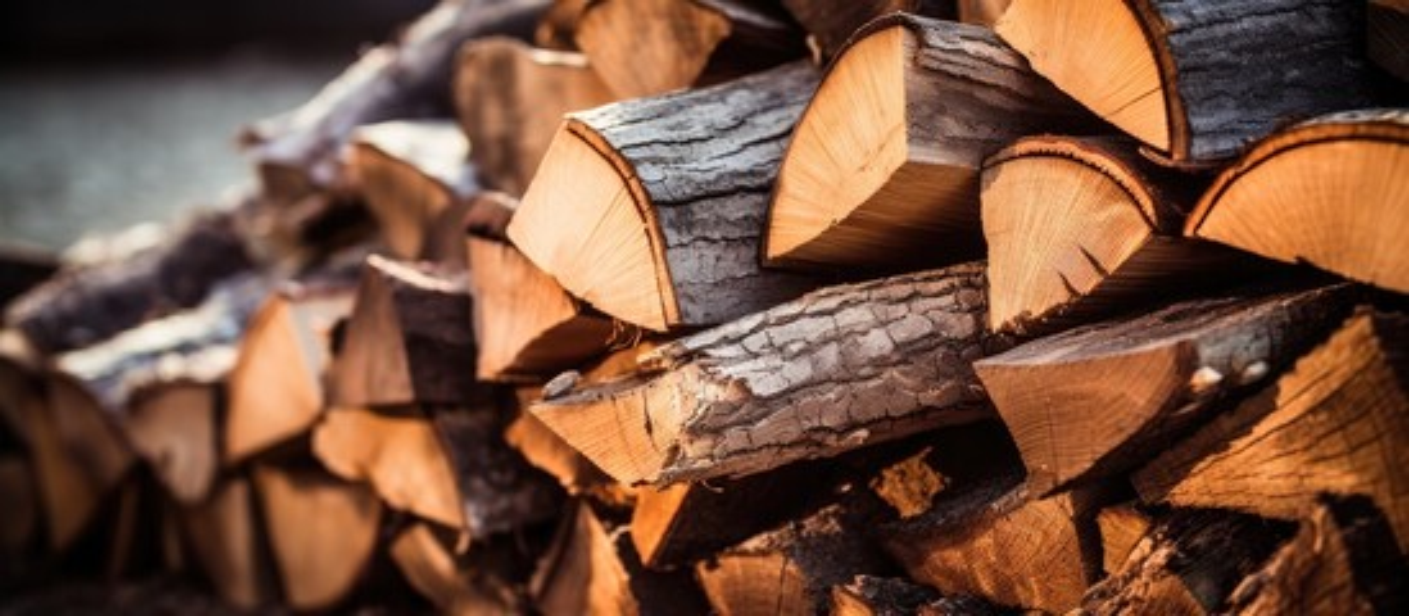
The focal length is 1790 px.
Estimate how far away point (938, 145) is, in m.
1.115
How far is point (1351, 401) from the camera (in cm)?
97.2
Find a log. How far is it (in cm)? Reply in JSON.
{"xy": [789, 383], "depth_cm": 112.5}
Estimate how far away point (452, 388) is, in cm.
146.5
